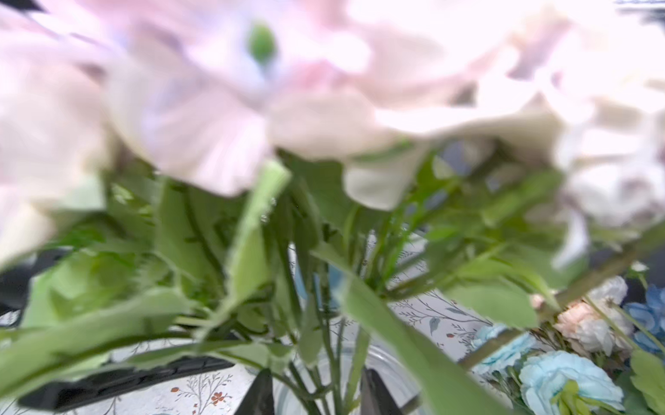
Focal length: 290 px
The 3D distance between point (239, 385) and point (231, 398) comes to 1.5 cm.
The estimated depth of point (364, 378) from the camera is 8.8 cm.
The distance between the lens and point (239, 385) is 31.6 cm.
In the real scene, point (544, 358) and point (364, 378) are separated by 31.2 cm, point to point.
